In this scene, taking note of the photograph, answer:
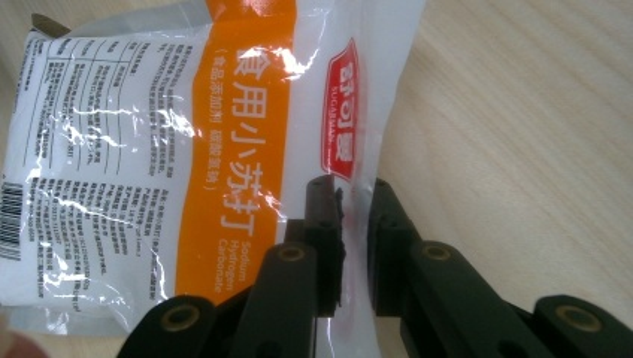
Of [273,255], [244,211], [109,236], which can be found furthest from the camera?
[109,236]

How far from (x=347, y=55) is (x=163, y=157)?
7.2cm

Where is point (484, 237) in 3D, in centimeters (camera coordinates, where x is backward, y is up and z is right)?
(-10.9, -2.0, 5.7)

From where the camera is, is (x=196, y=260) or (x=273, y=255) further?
(x=196, y=260)

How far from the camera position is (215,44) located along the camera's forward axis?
0.109 m

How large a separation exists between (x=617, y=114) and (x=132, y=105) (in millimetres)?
171

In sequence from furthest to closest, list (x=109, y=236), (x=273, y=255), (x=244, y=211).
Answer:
(x=109, y=236) > (x=244, y=211) > (x=273, y=255)

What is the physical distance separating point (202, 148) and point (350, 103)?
4.8cm

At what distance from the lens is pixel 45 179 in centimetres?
13.0

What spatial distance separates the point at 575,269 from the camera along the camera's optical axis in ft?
0.332

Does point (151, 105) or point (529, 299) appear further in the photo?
point (151, 105)

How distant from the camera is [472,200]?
0.367 ft

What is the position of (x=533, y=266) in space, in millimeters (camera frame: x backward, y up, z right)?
(-104, -28, 71)

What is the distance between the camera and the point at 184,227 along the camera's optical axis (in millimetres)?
122

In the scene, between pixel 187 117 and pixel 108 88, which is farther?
pixel 108 88

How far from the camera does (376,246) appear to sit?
74mm

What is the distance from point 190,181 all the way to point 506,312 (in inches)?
3.58

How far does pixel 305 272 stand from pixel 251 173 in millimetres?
45

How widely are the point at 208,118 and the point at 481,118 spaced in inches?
3.65

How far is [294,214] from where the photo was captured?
9.7 centimetres

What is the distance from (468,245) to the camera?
111mm

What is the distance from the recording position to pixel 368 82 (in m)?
0.093

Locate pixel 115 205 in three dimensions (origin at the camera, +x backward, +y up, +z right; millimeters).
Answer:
(-126, -10, -78)
